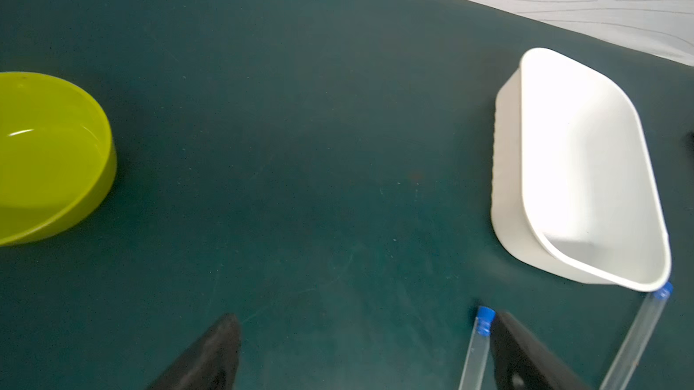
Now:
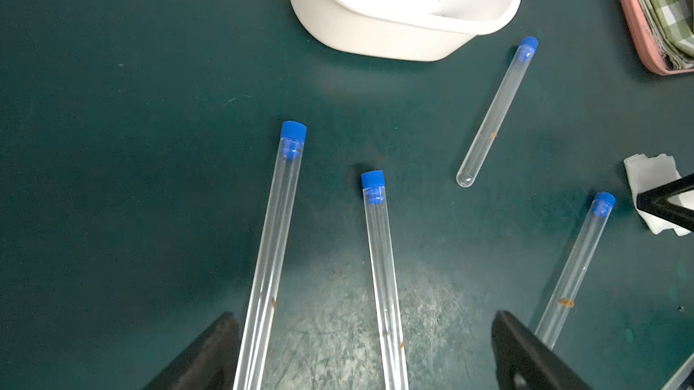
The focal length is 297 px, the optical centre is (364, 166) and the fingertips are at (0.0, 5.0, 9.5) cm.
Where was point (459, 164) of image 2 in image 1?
[602, 379]
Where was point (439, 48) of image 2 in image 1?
[590, 279]
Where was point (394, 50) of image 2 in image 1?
[556, 271]
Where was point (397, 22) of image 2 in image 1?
[569, 264]
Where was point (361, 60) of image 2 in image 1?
[527, 266]
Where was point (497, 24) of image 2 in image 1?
[646, 287]
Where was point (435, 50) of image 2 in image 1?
[586, 280]
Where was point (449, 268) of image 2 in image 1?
out of view
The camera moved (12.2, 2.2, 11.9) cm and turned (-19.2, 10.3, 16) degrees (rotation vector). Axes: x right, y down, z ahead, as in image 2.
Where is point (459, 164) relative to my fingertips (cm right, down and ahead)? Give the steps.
In image 1: (602, 379)
Lens distortion: small
Corrected for the turn = (602, 379) rotated by (19.2, -10.3, -16) degrees = (529, 192)
Disparity in x = 529 - 459 = 70 px
Pixels from centre = 529 - 364 = 165 px
Depth = (focal length * move right - pixels from centre * move ahead) / disparity = (297 * 12.2 - 165 * 11.9) / 70 = (3623.4 - 1963.5) / 70 = 1659.9 / 70 = 23.7 cm
Right of the camera = (x - centre x) * depth / focal length = (459 - 364) * 23.7 / 297 = 7.6 cm
Down from the camera = (y - centre y) * depth / focal length = (164 - 166) * 23.7 / 297 = -0.2 cm
Offset = (right, down, depth) - fingertips = (7.6, -0.2, 23.7) - (0.0, 5.0, 9.5) = (7.6, -5.2, 14.2) cm
If I closed now, would that point be between the fingertips? no
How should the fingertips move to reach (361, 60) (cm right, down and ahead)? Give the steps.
In image 1: (527, 266)
Lens distortion: small
Corrected for the turn = (527, 266) rotated by (19.2, -10.3, -16) degrees = (465, 124)
Disparity in x = 465 - 361 = 104 px
Pixels from centre = 465 - 364 = 101 px
Depth = (focal length * move right - pixels from centre * move ahead) / disparity = (297 * 12.2 - 101 * 11.9) / 104 = (3623.4 - 1201.9) / 104 = 2421.5 / 104 = 23.3 cm
Right of the camera: about -0.2 cm
Down from the camera: about -7.7 cm
Offset = (right, down, depth) - fingertips = (-0.2, -7.7, 23.3) - (0.0, 5.0, 9.5) = (-0.2, -12.7, 13.8) cm
If I closed now, would that point be between the fingertips? no
